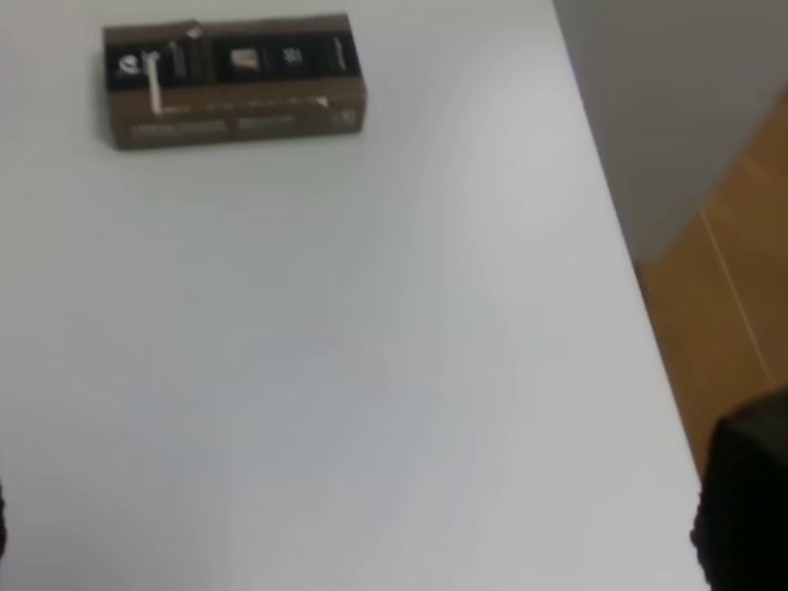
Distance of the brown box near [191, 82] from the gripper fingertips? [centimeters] The gap is 39.5 cm.
